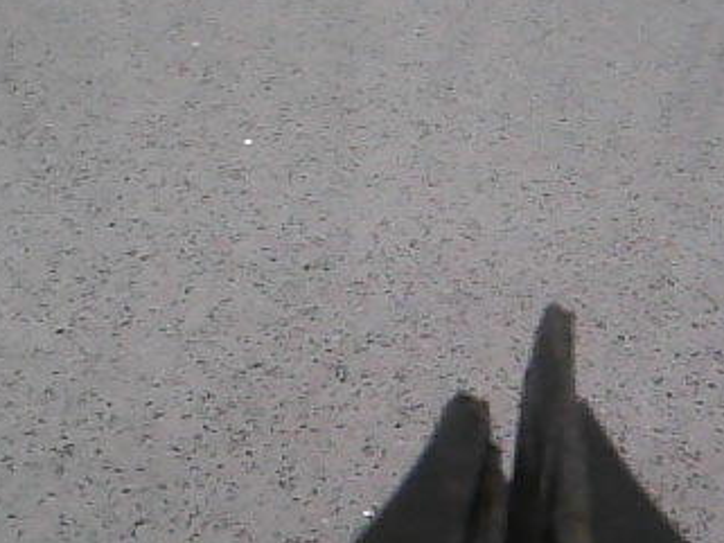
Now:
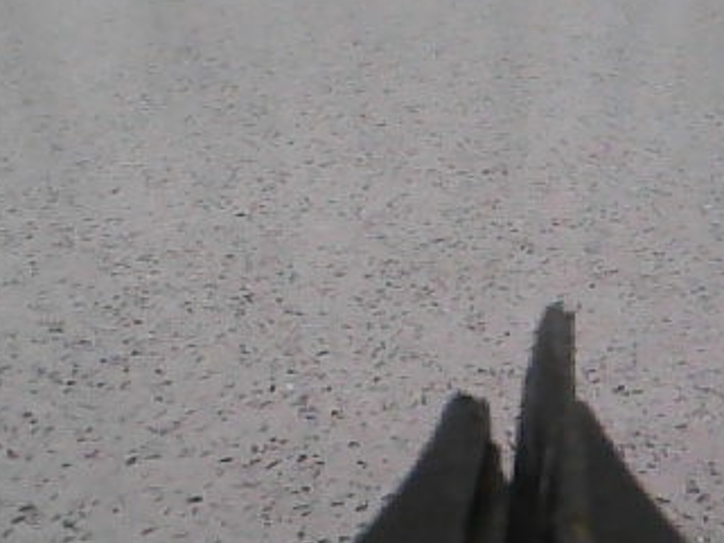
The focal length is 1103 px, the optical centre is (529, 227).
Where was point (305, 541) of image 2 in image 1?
out of view
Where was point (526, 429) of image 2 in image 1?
on the gripper
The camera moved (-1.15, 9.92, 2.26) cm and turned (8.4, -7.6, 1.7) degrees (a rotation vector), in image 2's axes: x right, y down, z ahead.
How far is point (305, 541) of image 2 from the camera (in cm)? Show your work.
In image 1: out of view, so can't triangulate
Depth: about 22.3 cm
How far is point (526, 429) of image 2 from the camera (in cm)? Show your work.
In image 1: it moves with the camera, so can't triangulate
Depth: about 12.8 cm
